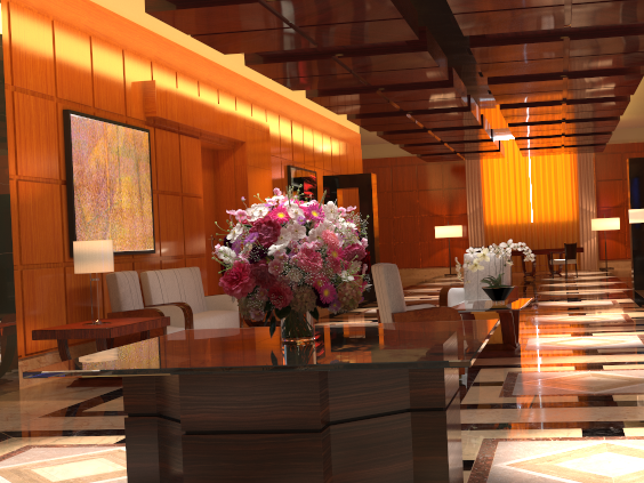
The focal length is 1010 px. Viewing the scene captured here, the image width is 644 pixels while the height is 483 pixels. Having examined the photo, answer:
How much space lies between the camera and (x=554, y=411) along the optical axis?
643cm

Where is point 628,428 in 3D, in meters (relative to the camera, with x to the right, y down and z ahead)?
(1.77, 1.08, 5.73)

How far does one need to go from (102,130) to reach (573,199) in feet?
70.9

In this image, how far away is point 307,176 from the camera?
63.6 feet

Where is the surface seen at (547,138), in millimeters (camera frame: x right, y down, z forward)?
(5081, -2317, 22521)

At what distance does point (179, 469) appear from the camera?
3967 millimetres

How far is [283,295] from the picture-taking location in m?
4.06

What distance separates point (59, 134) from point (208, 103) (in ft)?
13.1

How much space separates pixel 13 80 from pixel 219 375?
6381mm

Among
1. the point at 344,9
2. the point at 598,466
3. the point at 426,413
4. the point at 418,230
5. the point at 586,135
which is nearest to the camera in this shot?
the point at 426,413

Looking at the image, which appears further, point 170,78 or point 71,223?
point 170,78

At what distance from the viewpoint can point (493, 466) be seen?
500 centimetres

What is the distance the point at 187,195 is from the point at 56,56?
3.63 meters

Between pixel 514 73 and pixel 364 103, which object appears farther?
pixel 364 103

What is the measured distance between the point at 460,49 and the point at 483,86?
4.13 m

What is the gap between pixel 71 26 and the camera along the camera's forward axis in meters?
10.4

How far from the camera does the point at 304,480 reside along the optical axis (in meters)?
3.59

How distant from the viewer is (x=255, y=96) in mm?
16549

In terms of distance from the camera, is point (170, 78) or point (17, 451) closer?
point (17, 451)

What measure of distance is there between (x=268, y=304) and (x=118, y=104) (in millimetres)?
7697

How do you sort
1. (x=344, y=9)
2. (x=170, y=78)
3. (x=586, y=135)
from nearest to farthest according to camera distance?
(x=344, y=9)
(x=170, y=78)
(x=586, y=135)

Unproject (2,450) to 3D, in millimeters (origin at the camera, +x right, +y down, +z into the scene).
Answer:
(-1909, 1255, 6219)

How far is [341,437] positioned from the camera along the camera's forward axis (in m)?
3.74
